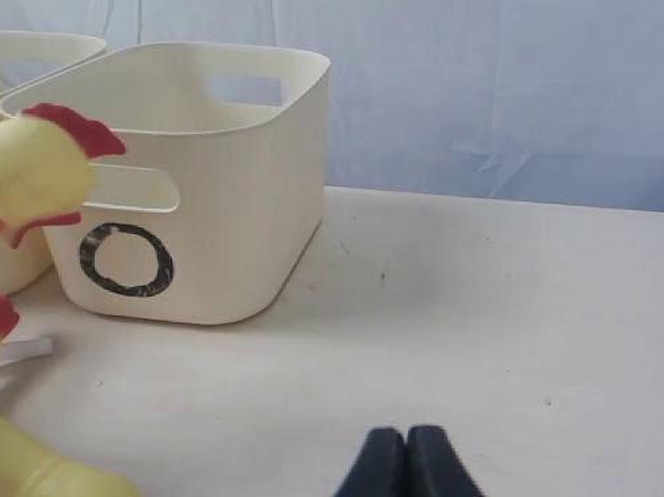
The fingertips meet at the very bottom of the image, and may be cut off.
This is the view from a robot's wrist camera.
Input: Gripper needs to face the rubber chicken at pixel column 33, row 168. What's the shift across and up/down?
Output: The offset is 16.5 centimetres left and 2.1 centimetres up.
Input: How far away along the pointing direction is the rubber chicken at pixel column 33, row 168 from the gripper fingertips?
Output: 20.6 centimetres along the approach axis.
